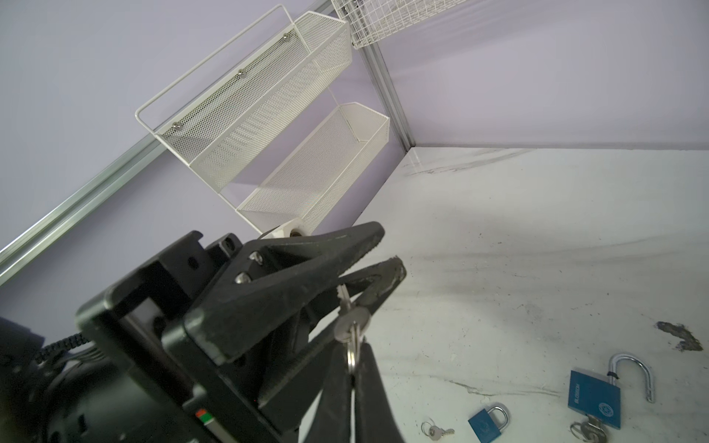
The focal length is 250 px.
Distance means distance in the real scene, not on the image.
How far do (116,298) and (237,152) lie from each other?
30.9 cm

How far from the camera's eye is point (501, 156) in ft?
1.758

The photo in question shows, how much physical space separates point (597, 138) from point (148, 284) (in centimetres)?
65.5

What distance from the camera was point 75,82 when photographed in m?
0.339

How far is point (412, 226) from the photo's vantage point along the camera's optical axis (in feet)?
1.771

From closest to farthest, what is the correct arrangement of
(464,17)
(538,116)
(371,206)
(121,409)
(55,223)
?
(121,409), (55,223), (464,17), (538,116), (371,206)

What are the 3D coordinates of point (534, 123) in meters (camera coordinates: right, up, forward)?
(0.374, 0.172, 0.504)

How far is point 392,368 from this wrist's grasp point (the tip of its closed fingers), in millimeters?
338

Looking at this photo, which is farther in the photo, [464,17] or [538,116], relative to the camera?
[538,116]

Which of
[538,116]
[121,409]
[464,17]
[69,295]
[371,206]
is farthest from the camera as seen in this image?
[371,206]

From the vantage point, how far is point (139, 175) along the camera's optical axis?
40.2 cm

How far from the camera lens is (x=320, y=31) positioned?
44.5 centimetres

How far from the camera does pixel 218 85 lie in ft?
1.409

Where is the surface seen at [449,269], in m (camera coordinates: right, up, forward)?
(0.173, -0.090, 0.435)

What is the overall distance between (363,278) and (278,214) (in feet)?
1.428

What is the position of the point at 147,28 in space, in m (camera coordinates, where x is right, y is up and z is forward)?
(-0.303, 0.259, 0.370)

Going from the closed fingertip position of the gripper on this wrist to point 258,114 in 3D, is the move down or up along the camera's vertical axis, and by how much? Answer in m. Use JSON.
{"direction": "up", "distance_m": 0.182}

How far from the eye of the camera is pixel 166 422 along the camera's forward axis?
0.306 feet

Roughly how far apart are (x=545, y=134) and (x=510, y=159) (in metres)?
0.078

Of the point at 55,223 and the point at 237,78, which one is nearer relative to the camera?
the point at 55,223

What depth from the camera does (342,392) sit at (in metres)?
0.069

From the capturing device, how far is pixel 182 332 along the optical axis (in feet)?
0.266

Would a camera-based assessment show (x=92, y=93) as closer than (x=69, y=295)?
Yes

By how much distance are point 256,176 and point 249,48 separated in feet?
0.719

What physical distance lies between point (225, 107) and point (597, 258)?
61.1 centimetres

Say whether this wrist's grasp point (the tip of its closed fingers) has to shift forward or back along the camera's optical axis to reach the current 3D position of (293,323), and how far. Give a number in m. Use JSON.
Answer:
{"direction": "forward", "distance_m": 0.030}

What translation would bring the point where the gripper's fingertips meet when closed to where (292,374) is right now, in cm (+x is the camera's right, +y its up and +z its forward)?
(-2.2, -0.9, 0.3)
